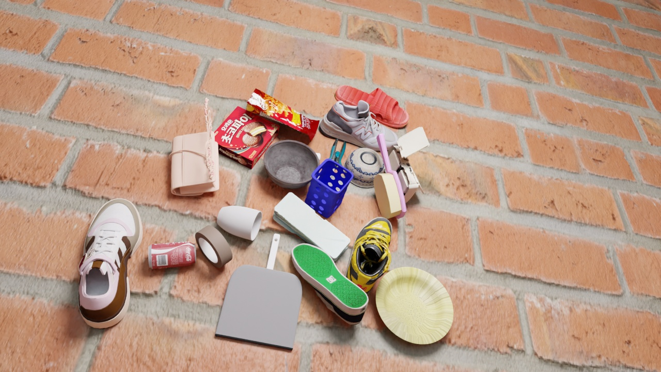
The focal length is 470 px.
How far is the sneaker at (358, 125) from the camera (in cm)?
135.8
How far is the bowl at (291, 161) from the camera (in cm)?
123.7
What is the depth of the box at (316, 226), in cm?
115.2
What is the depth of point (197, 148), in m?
1.074
